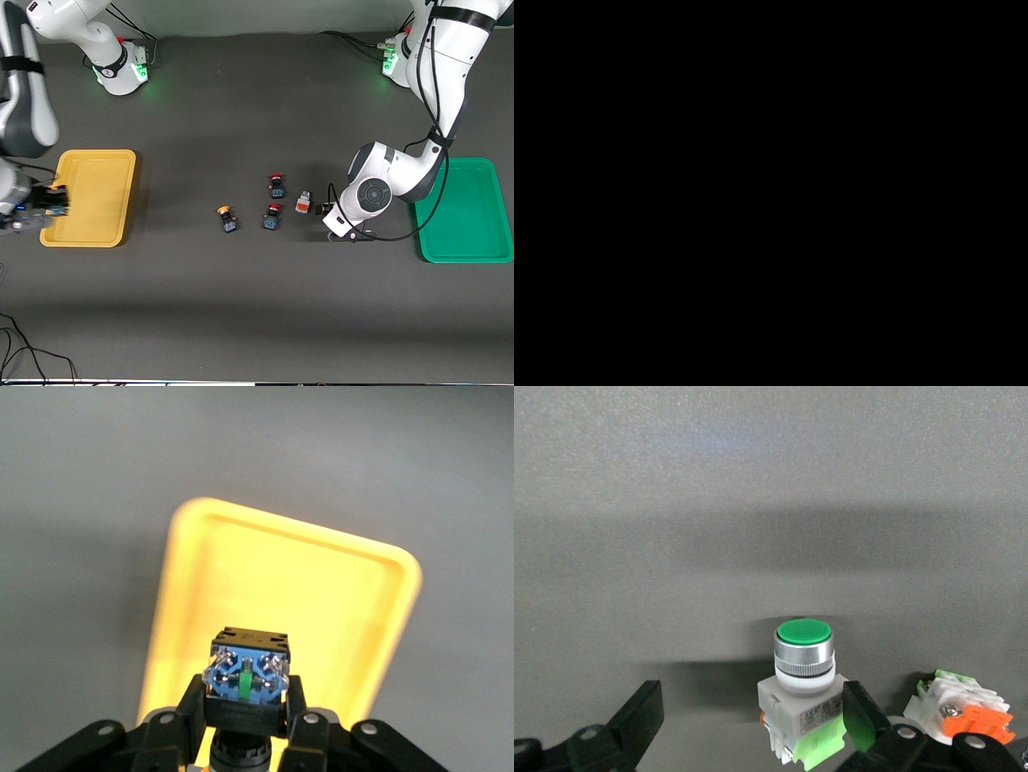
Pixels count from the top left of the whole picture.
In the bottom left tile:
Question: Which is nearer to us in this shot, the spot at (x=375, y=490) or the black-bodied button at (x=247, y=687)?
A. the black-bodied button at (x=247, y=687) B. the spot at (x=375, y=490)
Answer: A

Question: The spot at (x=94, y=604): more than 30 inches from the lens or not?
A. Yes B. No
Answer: B

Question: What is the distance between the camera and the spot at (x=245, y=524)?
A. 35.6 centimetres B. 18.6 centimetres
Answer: A

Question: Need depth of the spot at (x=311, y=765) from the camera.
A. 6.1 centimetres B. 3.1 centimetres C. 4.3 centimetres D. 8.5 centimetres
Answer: D

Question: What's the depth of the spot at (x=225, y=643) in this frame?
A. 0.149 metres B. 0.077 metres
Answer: A

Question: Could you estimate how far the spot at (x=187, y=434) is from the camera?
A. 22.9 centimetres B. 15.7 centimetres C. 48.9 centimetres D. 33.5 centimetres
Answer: D

